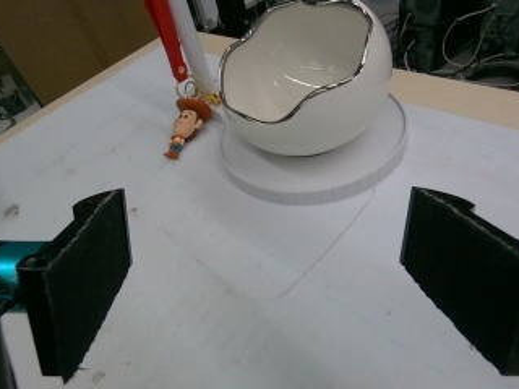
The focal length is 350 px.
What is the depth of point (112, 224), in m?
0.09
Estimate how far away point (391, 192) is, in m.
0.26
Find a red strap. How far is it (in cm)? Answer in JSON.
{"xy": [164, 25], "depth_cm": 33.8}
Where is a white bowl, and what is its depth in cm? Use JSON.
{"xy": [305, 68], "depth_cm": 31.6}
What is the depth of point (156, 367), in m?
0.22
